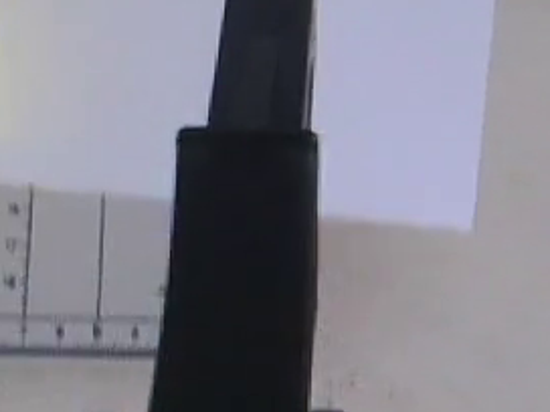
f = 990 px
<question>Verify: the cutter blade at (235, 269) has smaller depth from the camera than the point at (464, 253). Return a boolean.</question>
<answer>true</answer>
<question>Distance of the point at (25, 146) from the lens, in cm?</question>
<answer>25.9 cm</answer>
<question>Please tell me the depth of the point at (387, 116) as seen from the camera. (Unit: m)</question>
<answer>0.248 m</answer>
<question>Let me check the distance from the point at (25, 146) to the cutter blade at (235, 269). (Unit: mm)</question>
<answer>169 mm</answer>
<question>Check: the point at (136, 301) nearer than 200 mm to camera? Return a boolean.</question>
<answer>false</answer>
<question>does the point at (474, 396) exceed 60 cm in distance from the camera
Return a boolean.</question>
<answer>false</answer>
